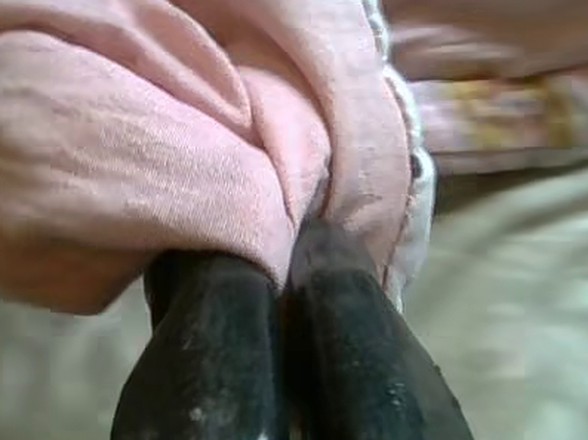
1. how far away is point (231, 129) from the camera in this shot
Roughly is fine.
4 inches
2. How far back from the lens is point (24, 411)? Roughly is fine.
9 inches
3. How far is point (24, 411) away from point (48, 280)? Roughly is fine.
8 inches
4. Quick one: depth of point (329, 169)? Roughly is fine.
4 inches
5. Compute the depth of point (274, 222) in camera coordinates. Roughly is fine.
3 inches
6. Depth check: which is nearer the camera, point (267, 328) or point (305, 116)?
Point (267, 328)
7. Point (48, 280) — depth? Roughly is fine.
3 inches
